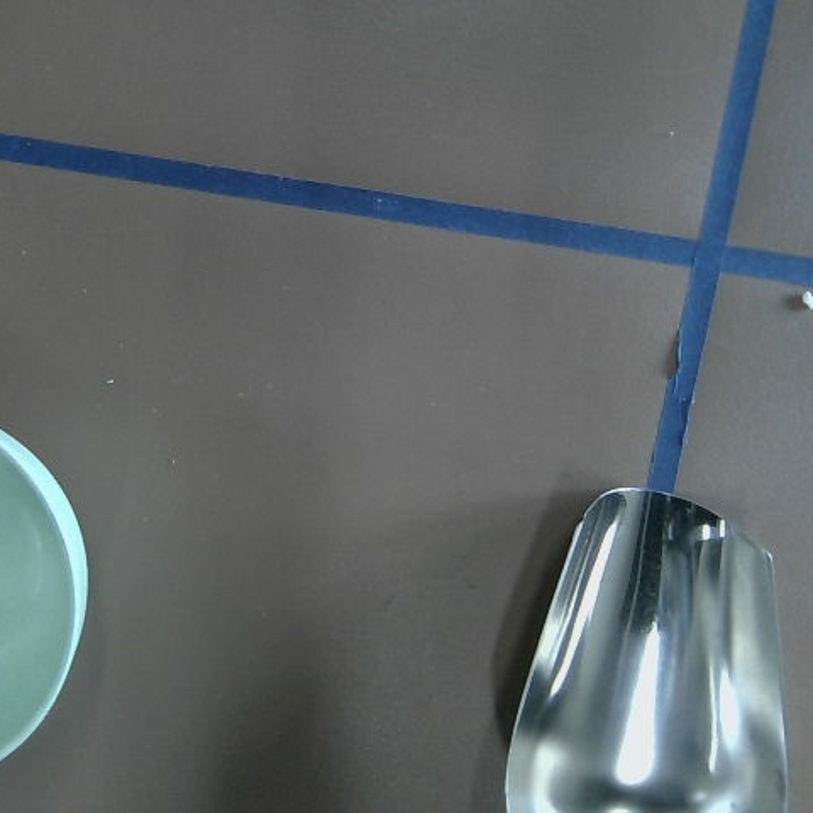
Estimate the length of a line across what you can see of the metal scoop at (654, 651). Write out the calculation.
Physical size ≈ 8.9 cm
Edges: (536, 651), (779, 651)
Size in pixels = 779 - 536 = 243 px
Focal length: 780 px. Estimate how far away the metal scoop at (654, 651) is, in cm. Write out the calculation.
Depth = focal length · physical size / size in pixels = 780 · 8.9 / 243 = 28.6 cm
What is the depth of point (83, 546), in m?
0.31
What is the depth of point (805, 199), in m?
0.28
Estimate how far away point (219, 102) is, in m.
0.30
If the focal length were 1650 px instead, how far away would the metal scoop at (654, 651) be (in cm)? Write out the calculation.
Depth = focal length · physical size / size in pixels = 1650 · 8.9 / 243 = 60.4 cm
